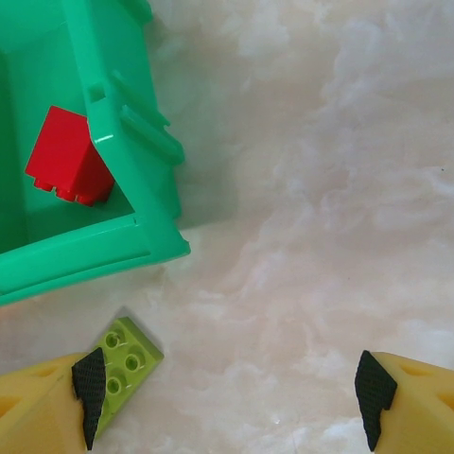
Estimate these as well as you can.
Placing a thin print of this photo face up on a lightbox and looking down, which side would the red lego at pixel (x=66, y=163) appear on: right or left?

left

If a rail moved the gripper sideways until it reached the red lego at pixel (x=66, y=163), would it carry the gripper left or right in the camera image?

left

